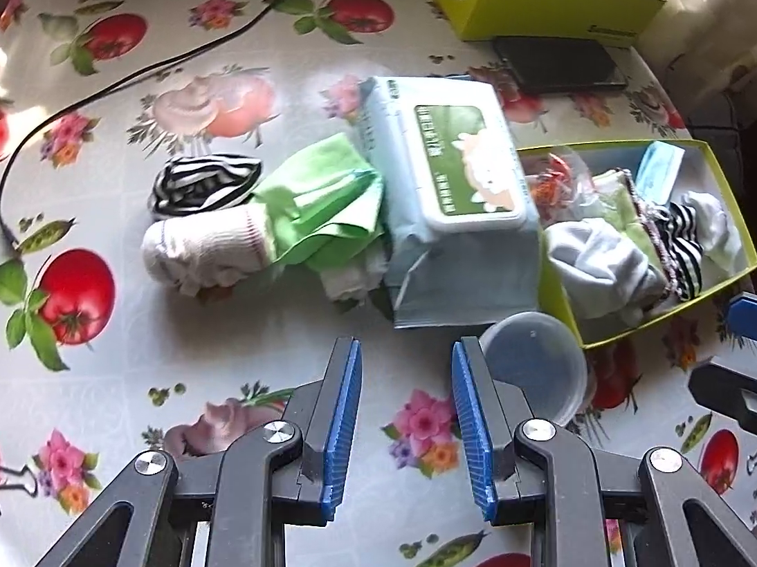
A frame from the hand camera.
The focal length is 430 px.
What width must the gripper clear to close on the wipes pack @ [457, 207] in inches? 3.5 inches.
